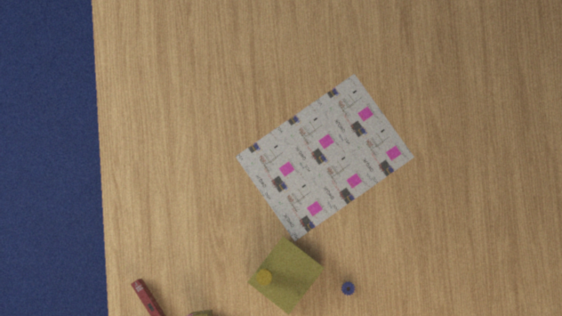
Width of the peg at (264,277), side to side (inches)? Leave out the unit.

1.1

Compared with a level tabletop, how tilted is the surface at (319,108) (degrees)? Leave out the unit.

0

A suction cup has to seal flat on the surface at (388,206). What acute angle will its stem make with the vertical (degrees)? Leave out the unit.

0

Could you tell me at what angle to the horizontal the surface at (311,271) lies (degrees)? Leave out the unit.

0

